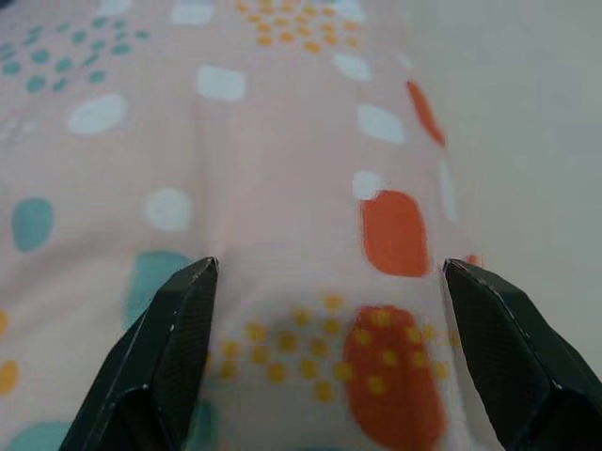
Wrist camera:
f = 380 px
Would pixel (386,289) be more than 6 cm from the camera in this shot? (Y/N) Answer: Y
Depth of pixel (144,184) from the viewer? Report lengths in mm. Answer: Looks like 114 mm.
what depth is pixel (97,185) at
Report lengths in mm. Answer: Roughly 112 mm from the viewpoint.
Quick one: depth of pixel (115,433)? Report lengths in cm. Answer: Its depth is about 6.2 cm.
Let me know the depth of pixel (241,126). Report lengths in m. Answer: Its depth is about 0.126 m.
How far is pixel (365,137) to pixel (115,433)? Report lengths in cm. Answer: That's roughly 10.8 cm.
